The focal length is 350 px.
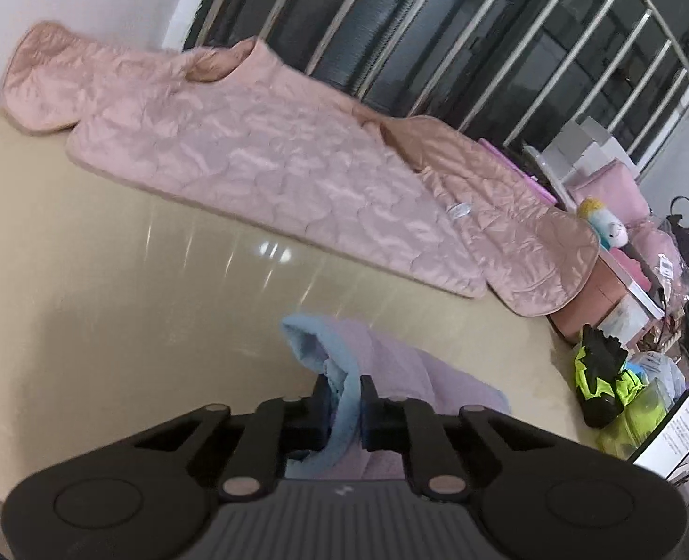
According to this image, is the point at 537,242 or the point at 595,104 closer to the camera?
the point at 537,242

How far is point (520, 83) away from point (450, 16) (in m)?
0.247

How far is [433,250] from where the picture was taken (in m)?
0.426

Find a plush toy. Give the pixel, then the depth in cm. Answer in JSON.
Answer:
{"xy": [603, 221], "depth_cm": 50.0}

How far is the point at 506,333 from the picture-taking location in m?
0.388

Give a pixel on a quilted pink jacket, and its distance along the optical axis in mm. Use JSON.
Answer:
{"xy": [275, 165], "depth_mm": 390}

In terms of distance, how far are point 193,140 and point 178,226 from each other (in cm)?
14.3

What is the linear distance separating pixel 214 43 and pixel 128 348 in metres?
0.795

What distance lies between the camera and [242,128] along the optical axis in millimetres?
429

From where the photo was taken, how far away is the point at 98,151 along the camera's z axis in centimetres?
25.4

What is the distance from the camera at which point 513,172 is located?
60.7 centimetres

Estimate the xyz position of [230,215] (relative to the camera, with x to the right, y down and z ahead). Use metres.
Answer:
(-0.099, -0.057, 0.291)

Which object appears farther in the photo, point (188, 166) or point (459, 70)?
point (459, 70)

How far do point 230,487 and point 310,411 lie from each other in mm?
42

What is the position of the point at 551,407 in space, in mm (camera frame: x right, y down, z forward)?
(231, 140, 325)

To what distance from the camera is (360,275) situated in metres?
0.324

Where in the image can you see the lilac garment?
(393,358)

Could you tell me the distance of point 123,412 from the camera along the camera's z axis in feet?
0.456

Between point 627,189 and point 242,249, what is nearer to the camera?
point 242,249

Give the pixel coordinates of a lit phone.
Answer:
(671, 433)

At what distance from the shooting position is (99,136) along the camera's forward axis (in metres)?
0.264
